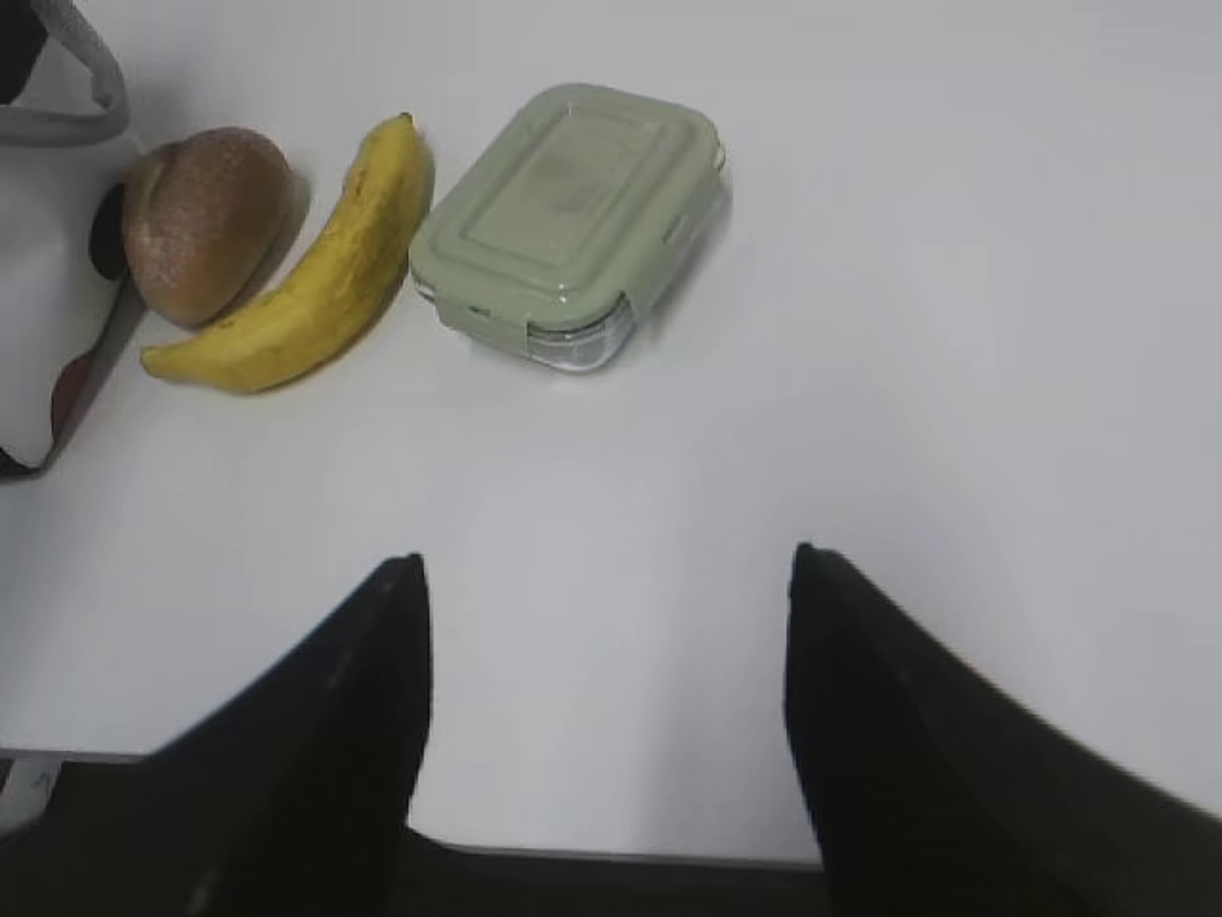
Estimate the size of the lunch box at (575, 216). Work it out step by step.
Physical span ≈ 14.0 cm
Opposite edges: (481, 342), (661, 102)
Span in pixels = sqrt((661 - 481)^2 + (342 - 102)^2) = 300 px
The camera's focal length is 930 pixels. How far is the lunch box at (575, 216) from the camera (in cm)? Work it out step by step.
Distance from the camera = focal length * physical span / span in pixels = 930 * 14.0 / 300 = 43.4 cm
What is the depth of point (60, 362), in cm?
42.7
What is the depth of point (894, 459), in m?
0.379
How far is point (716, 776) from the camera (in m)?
0.320
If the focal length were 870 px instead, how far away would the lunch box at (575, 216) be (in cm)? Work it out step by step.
Distance from the camera = focal length * physical span / span in pixels = 870 * 14.0 / 300 = 40.6 cm
